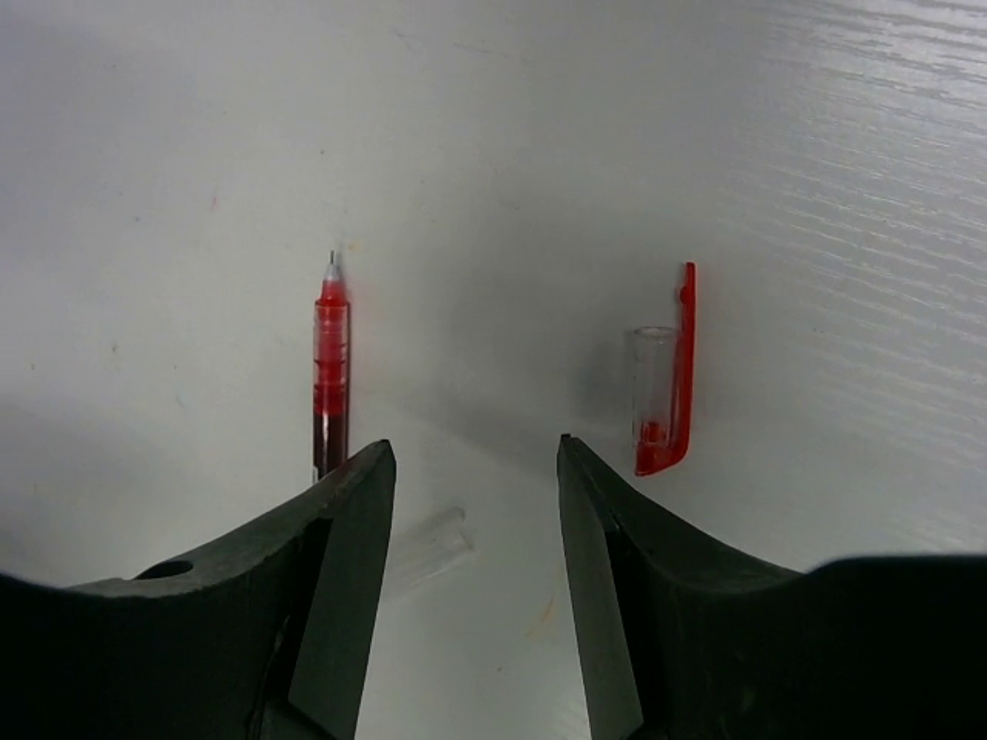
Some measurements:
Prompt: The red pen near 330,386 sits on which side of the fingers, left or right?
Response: left

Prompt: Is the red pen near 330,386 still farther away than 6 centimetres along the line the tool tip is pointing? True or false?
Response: false

